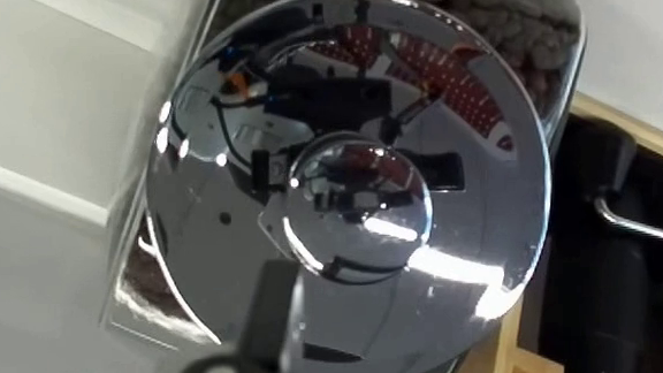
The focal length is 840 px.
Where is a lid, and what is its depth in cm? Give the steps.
Pixel: (347, 149)
Edges: (173, 93), (527, 279)
Size in the image = √((527 - 173)² + (279 - 93)²) = 400 px
Real size ≈ 12.4 cm
Distance = focal length · real size / size in the image = 840 · 12.4 / 400 = 26.0 cm
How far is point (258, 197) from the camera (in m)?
0.257
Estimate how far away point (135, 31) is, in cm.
46.6
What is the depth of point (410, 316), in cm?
26.6
